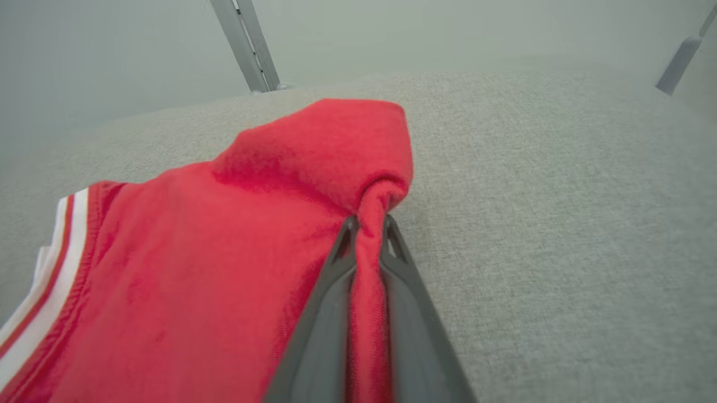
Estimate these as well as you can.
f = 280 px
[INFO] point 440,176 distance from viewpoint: 18.3 centimetres
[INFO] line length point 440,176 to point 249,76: 59.5 centimetres
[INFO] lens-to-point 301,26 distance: 55.2 centimetres
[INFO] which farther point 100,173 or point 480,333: point 100,173
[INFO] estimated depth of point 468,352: 11.6 centimetres
